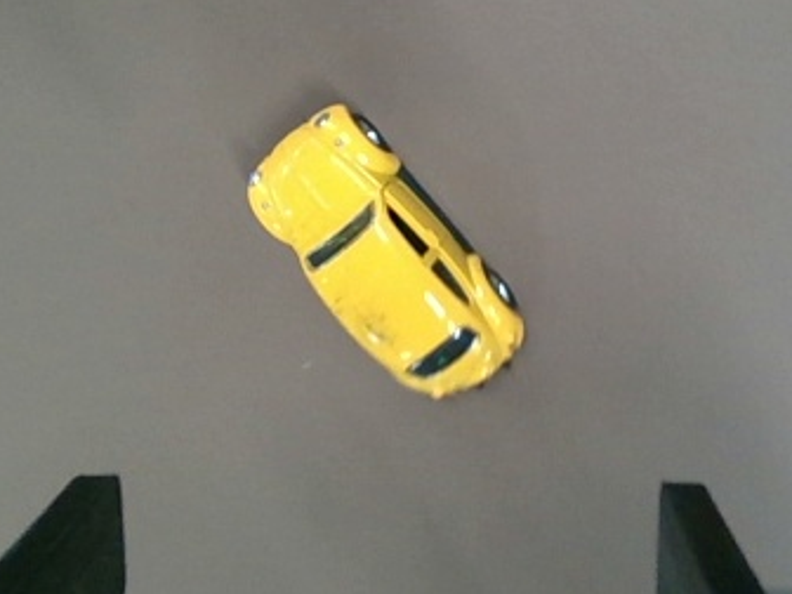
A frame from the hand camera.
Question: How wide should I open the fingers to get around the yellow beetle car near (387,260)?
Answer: 49 millimeters.

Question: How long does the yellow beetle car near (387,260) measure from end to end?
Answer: 102 millimeters.

